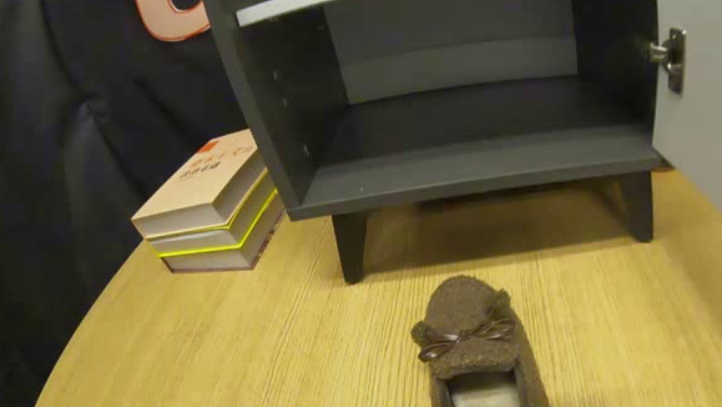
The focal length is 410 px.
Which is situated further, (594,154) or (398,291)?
(398,291)

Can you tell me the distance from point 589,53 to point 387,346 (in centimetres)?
47.7

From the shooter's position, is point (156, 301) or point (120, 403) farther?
point (156, 301)

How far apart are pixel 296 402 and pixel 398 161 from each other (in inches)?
10.70

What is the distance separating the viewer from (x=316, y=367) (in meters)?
0.35

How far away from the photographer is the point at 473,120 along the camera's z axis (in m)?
0.44

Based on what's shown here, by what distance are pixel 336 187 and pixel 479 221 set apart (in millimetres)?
197

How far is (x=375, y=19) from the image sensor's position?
523 mm

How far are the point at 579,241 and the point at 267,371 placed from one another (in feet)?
1.18

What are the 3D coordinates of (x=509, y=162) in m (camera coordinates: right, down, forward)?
(0.127, -0.043, 0.339)

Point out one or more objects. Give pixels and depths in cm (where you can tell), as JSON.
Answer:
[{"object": "slipper", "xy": [483, 368]}, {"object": "cabinet", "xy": [423, 156], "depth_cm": 38.7}]

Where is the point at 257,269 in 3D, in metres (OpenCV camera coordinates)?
(-0.134, 0.092, 0.504)

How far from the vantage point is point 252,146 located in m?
0.57

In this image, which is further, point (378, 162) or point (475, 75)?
point (475, 75)

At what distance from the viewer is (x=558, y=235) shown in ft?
1.36

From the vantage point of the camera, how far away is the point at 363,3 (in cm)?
51.0

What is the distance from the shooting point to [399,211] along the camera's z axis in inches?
21.14

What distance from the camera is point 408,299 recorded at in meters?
0.40
